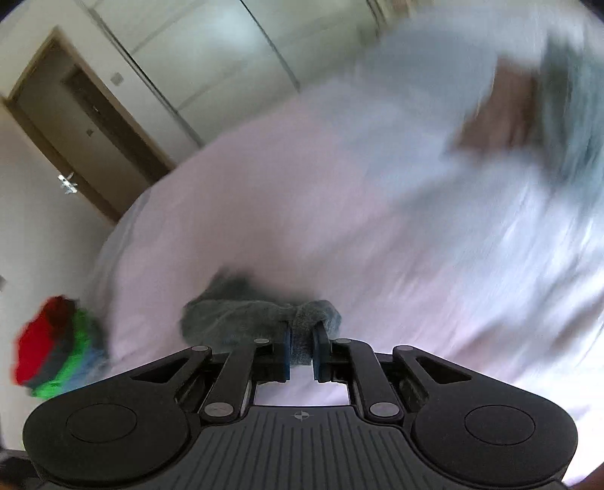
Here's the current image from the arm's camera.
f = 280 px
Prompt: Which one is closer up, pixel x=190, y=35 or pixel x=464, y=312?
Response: I'd say pixel x=464, y=312.

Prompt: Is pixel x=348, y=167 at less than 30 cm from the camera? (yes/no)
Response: no

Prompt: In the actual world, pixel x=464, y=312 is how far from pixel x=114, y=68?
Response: roughly 244.6 cm

